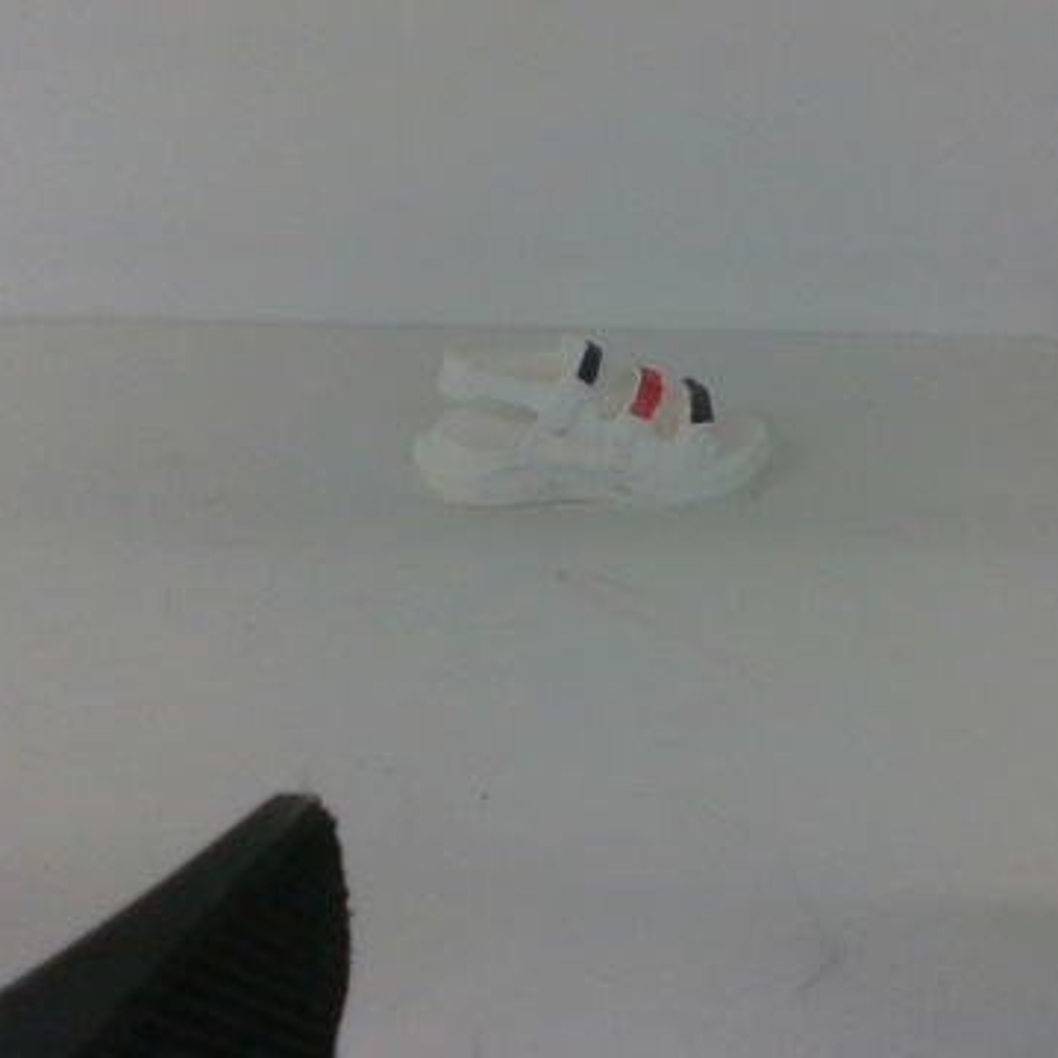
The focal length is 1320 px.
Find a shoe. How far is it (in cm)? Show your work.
Pixel: (592, 433)
Opposite edges: (433, 423), (762, 423)
Size in pixels = 762 - 433 = 329 px
Physical size ~ 12.6 cm
Distance = focal length * physical size / size in pixels = 1320 * 12.6 / 329 = 50.6 cm
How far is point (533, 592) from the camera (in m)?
0.447
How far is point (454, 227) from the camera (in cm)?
62.0
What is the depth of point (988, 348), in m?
0.644
